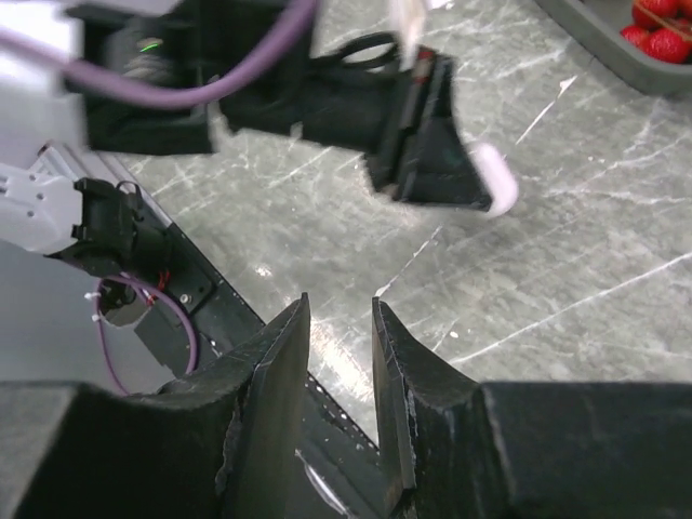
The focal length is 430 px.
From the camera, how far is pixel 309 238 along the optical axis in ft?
1.63

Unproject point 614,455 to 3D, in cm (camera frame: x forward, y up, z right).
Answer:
(3.0, -1.4, 1.9)

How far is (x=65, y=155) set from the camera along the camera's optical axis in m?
0.64

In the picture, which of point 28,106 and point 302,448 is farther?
point 302,448

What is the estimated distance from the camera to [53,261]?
59.4cm

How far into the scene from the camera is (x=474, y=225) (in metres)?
0.45

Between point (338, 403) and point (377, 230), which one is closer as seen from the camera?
point (338, 403)

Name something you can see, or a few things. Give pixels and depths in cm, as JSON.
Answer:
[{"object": "case", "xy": [491, 178], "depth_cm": 32.6}]

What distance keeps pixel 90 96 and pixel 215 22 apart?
0.08m

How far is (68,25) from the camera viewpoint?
0.23 m

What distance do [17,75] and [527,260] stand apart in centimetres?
41.4

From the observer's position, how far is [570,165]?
43.4 centimetres

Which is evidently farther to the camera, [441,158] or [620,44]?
[620,44]

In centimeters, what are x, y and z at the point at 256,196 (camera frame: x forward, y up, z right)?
(52.9, 7.6, -12.1)

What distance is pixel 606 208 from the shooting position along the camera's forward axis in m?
0.41

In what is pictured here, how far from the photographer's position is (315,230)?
0.50 meters

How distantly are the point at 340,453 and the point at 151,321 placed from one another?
28.0 centimetres

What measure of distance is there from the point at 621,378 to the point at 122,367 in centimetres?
54.5
